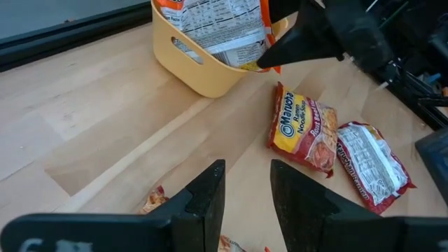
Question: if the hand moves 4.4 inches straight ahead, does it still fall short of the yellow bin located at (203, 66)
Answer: yes

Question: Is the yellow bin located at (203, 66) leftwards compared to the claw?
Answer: yes

